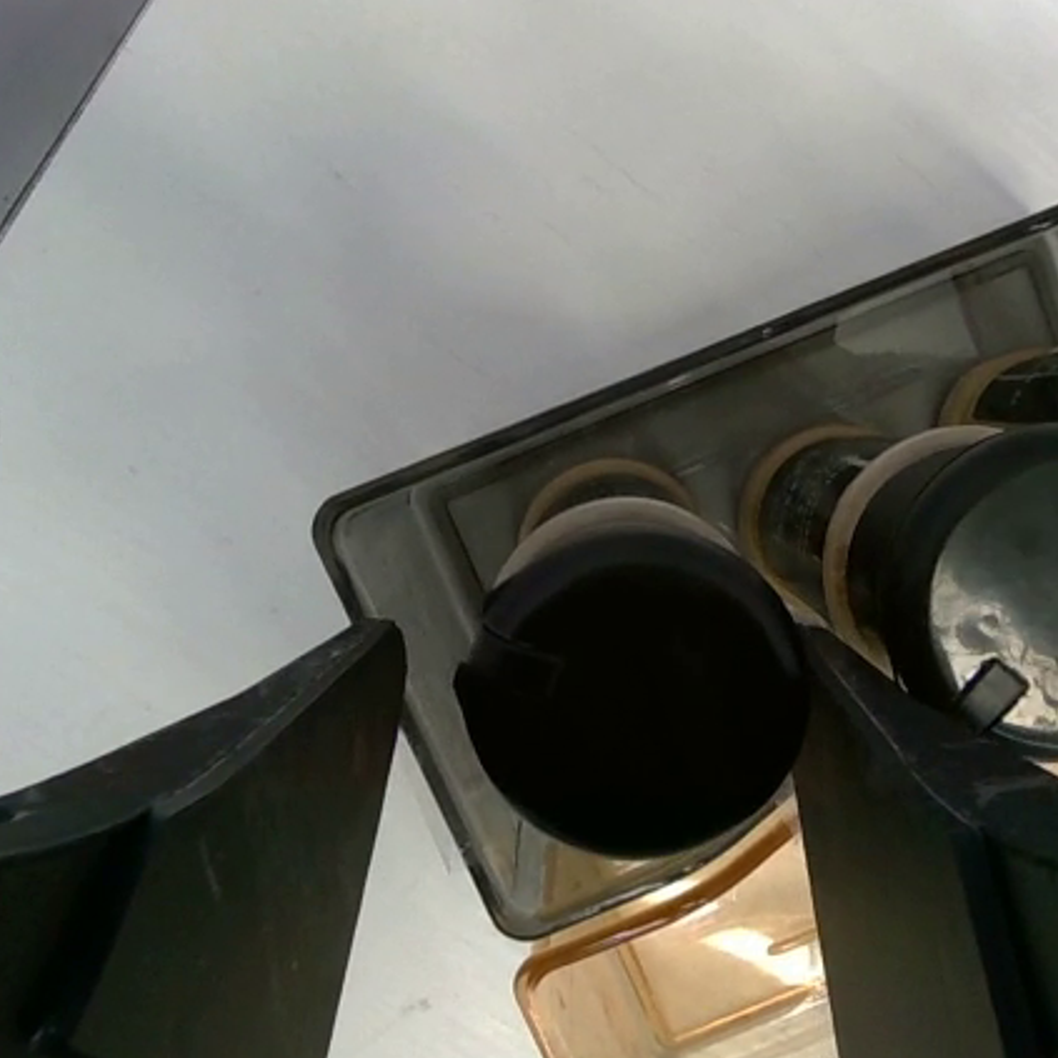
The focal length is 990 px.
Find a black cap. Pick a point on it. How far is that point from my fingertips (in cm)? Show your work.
Where the fingertips would meet: at (588, 645), depth ≈ 14.9 cm
Black cap: at (629, 686), depth ≈ 11.3 cm
Ahead = object depth - fingertip depth = 11.3 - 14.9 = -3.6 cm
Right of the fingertips ≈ 0.6 cm
Down from the fingertips ≈ 0.1 cm
Straight-line distance = √(ahead² + right² + down²) = √((-3.6)² + 0.6² + 0.1²) = 3.7 cm
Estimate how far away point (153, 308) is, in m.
0.207
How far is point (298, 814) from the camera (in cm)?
10.7
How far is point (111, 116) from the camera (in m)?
0.201
